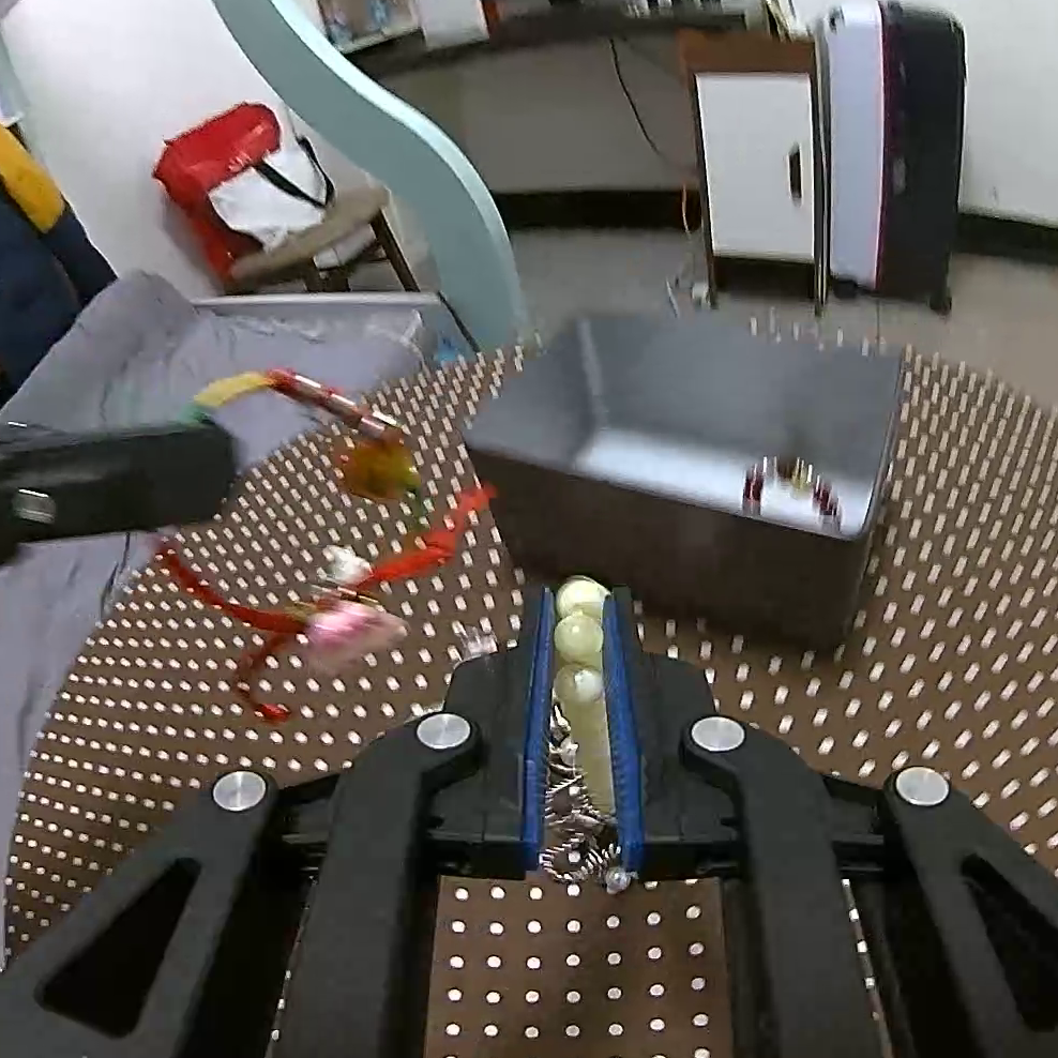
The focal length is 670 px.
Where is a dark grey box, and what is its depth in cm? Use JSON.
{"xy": [619, 452], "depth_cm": 31.1}
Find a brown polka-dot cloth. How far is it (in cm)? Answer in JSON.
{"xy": [1054, 640], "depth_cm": 19.1}
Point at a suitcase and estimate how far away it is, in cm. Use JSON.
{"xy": [893, 65], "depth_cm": 116.9}
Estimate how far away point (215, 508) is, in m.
0.11
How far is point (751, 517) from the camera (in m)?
0.18
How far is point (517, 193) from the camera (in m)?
2.35
